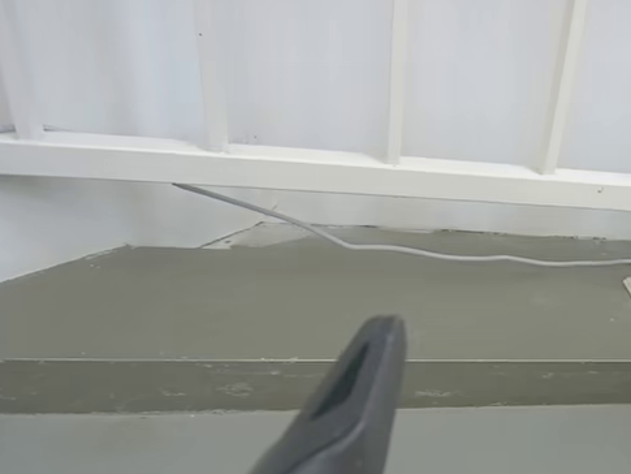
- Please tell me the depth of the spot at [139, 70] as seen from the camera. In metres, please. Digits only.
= 0.875
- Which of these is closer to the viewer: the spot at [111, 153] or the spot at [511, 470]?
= spot at [511, 470]
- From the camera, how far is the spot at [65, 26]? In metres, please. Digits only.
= 0.802
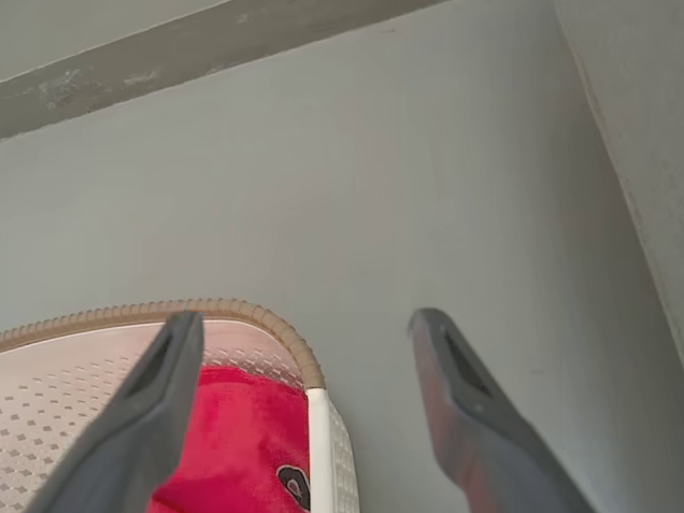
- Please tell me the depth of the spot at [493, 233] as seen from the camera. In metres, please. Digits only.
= 0.399
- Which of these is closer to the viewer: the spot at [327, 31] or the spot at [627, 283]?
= spot at [627, 283]
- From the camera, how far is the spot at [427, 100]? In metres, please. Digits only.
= 0.474
